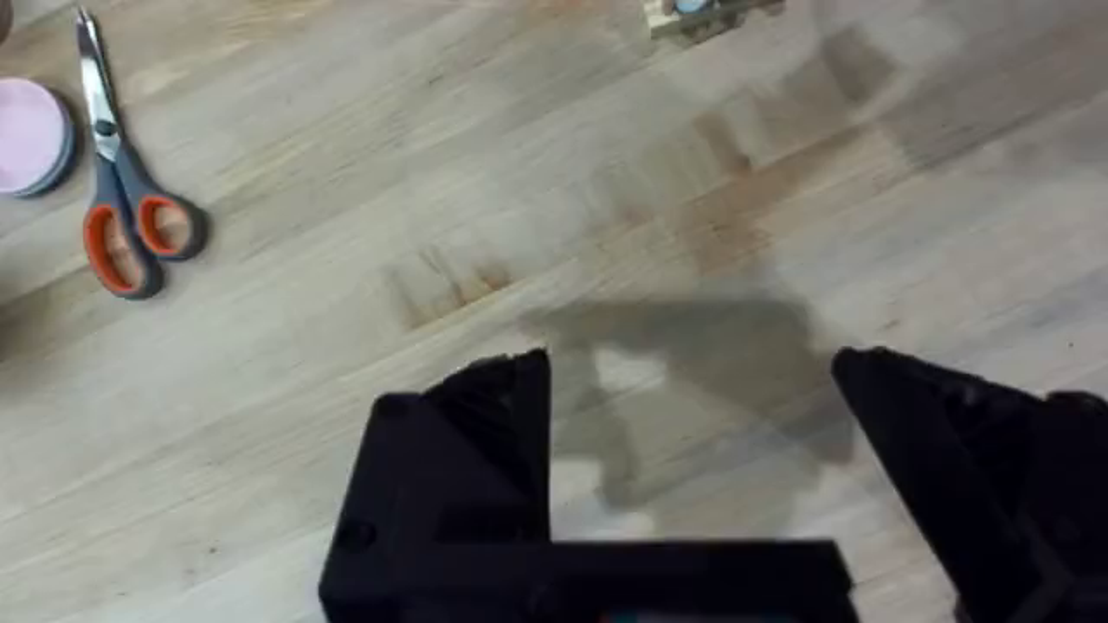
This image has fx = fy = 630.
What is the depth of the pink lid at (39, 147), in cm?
42.6
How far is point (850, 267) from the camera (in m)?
0.382
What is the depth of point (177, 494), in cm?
41.2
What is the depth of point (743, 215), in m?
0.390
